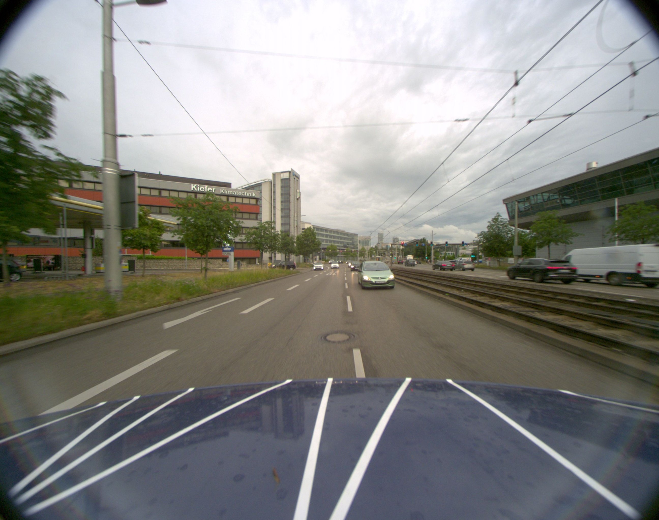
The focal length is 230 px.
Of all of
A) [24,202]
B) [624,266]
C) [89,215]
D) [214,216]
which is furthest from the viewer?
[89,215]

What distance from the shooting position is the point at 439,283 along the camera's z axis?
1597 cm

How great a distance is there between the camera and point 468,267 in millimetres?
34023

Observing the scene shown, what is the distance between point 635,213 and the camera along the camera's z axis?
22.8 metres

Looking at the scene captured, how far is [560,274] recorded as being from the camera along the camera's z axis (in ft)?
44.5

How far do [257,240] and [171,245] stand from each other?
45191mm

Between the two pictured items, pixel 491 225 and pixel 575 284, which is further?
pixel 491 225

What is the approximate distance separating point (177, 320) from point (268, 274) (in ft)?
48.6

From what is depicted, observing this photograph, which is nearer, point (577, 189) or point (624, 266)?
point (624, 266)

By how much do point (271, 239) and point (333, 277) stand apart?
23.9ft

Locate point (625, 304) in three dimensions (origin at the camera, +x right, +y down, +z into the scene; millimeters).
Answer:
(10423, 1465, 8185)

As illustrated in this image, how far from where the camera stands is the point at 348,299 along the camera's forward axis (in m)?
10.00

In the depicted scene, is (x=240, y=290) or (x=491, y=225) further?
(x=491, y=225)

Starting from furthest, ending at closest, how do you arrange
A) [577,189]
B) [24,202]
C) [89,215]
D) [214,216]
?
[577,189] > [89,215] > [214,216] > [24,202]

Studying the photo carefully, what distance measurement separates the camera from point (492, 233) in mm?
42493

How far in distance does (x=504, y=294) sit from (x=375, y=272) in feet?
20.3

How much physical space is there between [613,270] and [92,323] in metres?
24.9

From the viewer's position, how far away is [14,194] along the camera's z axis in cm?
521

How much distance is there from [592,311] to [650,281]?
10404mm

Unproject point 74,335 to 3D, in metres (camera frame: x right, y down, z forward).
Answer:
(-6.11, 1.73, 5.51)

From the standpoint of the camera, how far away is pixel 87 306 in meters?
7.25

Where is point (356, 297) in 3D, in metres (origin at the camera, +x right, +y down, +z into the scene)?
(1.14, 1.59, 10.40)

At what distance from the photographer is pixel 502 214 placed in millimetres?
43373
